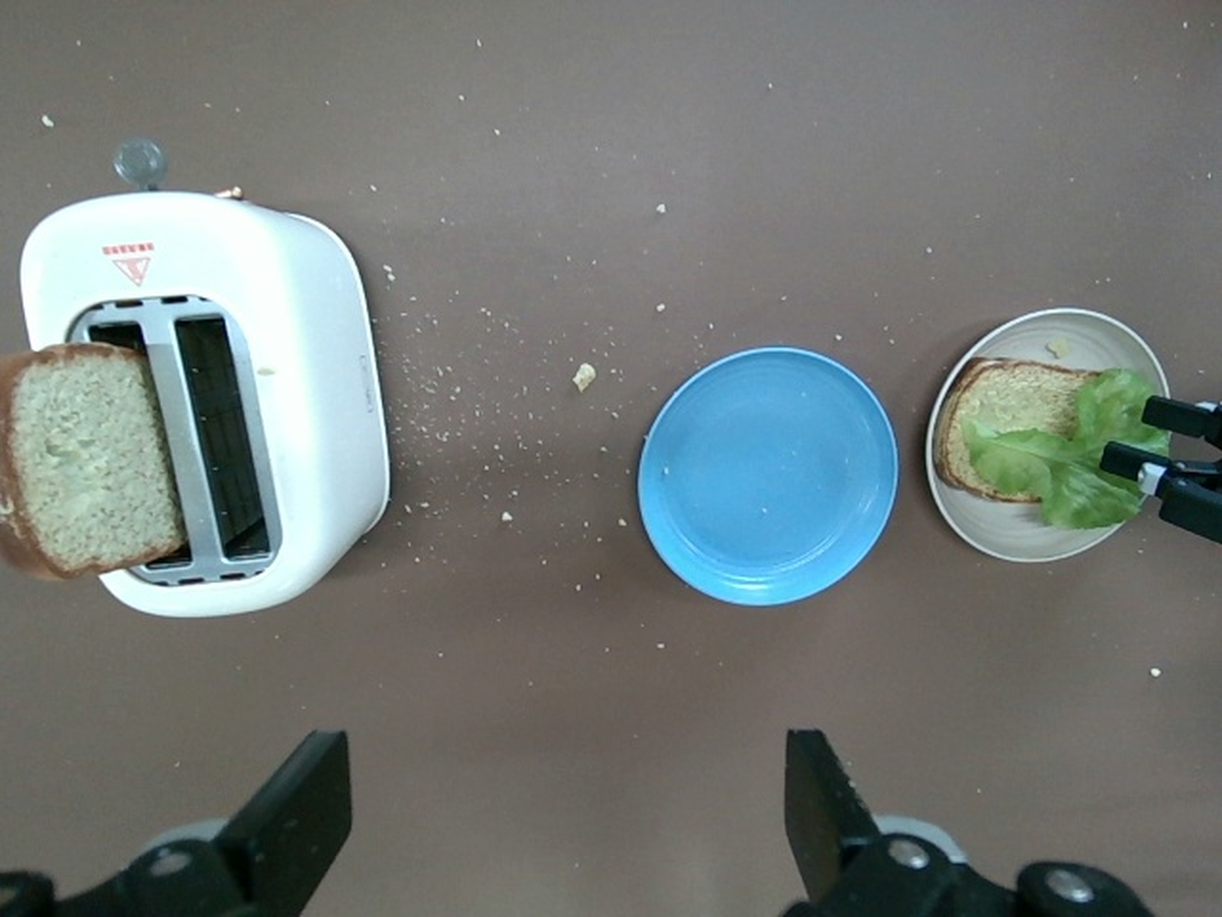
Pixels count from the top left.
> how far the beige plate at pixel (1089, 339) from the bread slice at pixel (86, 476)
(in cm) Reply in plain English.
~65.5 cm
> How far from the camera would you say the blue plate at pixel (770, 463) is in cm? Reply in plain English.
Maybe 56.9 cm.
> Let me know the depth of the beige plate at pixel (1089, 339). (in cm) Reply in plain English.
Around 56.5 cm.
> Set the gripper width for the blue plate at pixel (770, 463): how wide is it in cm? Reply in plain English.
I'd estimate 19.6 cm.
